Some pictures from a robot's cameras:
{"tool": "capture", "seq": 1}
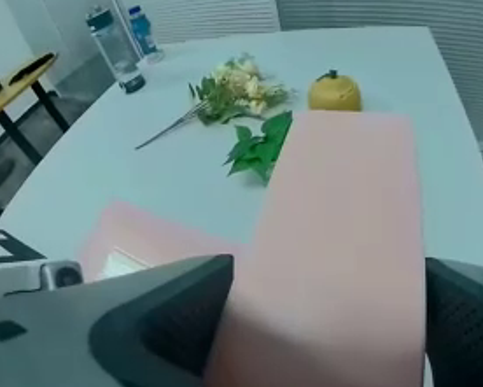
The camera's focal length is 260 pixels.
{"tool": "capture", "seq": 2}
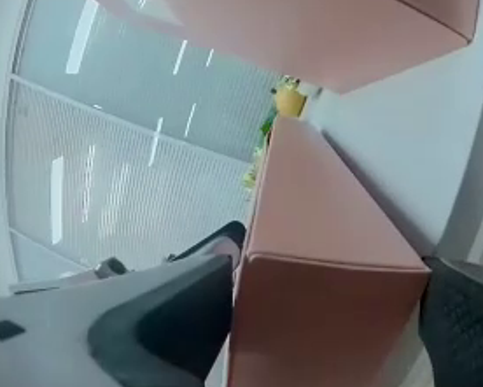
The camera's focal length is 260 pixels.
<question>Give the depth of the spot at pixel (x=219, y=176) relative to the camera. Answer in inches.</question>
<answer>58.1 inches or so.</answer>
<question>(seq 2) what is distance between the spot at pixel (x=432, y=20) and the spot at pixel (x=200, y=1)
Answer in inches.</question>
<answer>Looks like 6.4 inches.</answer>
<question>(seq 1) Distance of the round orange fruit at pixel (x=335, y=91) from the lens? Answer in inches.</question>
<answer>The round orange fruit at pixel (x=335, y=91) sits about 15.6 inches away.</answer>
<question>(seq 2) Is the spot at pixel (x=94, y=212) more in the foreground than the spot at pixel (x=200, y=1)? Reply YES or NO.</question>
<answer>NO</answer>
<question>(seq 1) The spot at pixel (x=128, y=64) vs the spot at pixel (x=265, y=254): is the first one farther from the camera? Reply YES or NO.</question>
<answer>YES</answer>
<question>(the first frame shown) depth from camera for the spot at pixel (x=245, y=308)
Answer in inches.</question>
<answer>I'd say 3.5 inches.</answer>
